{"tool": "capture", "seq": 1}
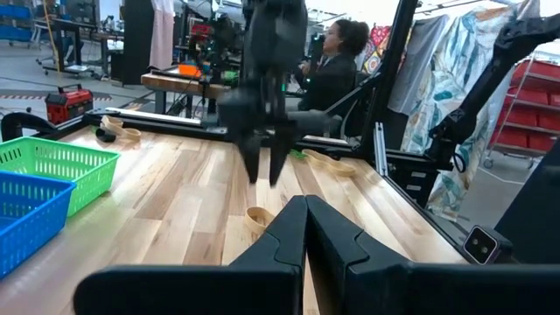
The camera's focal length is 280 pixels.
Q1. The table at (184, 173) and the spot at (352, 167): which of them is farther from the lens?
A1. The spot at (352, 167).

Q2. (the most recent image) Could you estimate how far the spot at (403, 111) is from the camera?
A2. 347 cm.

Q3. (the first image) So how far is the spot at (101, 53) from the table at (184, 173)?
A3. 551 cm.

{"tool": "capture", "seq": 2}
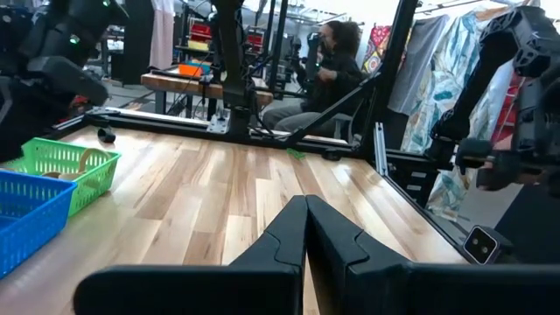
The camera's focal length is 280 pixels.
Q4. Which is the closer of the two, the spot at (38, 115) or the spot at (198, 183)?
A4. The spot at (38, 115).

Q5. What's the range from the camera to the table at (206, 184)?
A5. 51 cm.

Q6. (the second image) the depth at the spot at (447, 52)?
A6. 282 cm.

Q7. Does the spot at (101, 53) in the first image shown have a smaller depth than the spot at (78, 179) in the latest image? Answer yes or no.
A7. No.

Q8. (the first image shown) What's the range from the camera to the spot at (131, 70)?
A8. 518 cm.

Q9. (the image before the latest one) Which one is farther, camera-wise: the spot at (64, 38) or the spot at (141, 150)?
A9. The spot at (64, 38).

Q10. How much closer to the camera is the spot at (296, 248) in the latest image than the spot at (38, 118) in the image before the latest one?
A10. 48 cm.

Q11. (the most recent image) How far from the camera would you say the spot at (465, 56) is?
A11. 256 cm.

